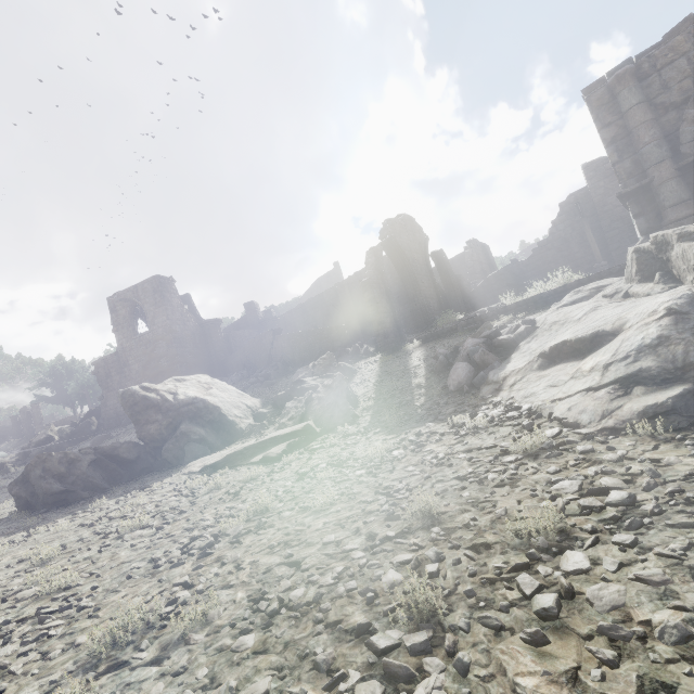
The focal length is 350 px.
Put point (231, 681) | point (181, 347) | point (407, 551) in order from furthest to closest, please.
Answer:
point (181, 347) > point (407, 551) > point (231, 681)

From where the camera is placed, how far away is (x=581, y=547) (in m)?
2.21

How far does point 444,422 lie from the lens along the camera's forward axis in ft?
21.7

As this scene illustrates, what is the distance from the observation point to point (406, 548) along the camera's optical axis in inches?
111

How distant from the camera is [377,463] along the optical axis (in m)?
5.45

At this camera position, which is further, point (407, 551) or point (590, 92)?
point (590, 92)

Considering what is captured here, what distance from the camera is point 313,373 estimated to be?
17.1 meters

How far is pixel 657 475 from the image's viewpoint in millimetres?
2721

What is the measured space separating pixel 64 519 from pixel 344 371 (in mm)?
10199

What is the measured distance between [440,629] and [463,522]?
116cm

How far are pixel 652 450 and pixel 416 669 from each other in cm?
288

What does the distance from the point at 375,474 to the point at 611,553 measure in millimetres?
3235

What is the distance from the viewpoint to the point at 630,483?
275 cm

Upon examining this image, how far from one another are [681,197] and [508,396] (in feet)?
29.8

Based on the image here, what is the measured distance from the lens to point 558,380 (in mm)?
5492

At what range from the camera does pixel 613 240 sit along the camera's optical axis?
1966 centimetres

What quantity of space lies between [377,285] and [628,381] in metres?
13.9

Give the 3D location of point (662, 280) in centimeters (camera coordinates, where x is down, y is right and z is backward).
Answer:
(-127, 601, -662)

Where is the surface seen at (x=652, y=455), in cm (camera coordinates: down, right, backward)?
(96, 268, -304)

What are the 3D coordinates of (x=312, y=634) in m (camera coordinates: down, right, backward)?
(1.77, -0.21, -2.14)

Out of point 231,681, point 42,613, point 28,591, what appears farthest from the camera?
point 28,591

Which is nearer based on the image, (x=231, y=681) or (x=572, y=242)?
(x=231, y=681)

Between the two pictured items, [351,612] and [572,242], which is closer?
[351,612]
